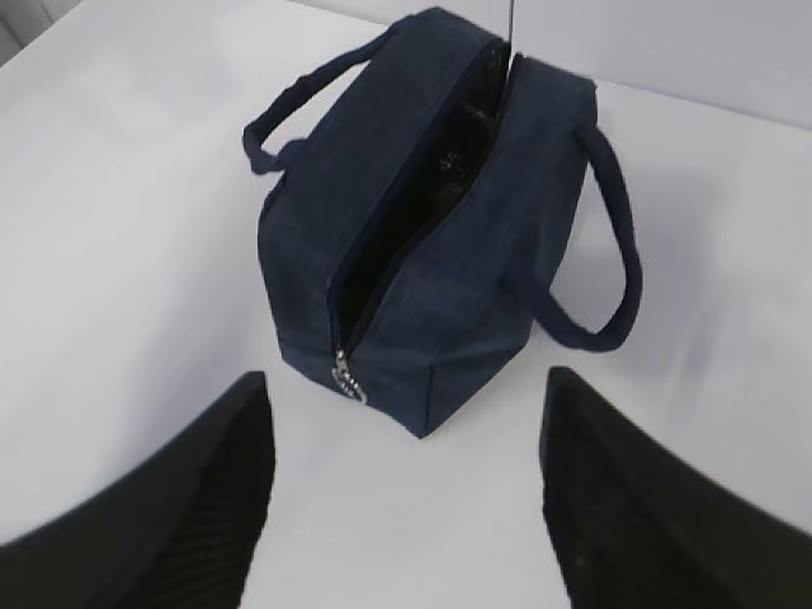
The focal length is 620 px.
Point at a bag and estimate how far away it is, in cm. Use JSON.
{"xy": [368, 225], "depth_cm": 32.8}
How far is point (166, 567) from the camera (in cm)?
7.0
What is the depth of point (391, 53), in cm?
38.6
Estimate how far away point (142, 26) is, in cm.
76.6
